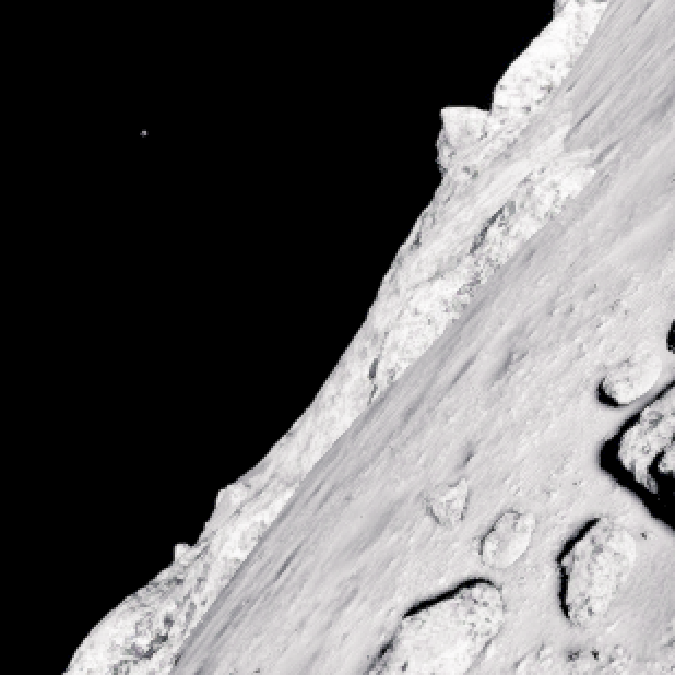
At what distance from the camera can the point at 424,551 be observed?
655cm

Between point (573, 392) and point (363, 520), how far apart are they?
3194mm

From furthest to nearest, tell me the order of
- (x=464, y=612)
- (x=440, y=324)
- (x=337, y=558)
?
(x=440, y=324)
(x=337, y=558)
(x=464, y=612)

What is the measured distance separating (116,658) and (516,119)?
18.5m

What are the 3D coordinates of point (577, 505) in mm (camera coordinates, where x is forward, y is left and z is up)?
(5241, -1865, -1286)

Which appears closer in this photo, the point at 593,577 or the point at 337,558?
the point at 593,577

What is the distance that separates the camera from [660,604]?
4049 millimetres

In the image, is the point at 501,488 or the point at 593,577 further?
the point at 501,488

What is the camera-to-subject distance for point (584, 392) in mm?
6277

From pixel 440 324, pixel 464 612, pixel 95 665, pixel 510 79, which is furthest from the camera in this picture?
pixel 510 79

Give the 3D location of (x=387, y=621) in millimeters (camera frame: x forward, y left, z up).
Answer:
(6257, -482, -2539)

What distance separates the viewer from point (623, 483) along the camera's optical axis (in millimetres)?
5008

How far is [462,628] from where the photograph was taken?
4.81m

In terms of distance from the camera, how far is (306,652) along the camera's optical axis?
23.8 ft

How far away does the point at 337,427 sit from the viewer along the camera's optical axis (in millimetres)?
14036

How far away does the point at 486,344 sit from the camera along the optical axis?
8971 mm

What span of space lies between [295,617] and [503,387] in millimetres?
3565

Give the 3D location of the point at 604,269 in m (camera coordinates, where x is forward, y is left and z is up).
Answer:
(7.72, -3.06, 0.77)

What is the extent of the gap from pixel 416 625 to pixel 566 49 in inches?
825

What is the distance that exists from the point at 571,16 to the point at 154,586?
21.5 metres

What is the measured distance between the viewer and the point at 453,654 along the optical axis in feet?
15.5

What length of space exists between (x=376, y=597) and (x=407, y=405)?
4.04 m

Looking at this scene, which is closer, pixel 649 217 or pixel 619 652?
pixel 619 652
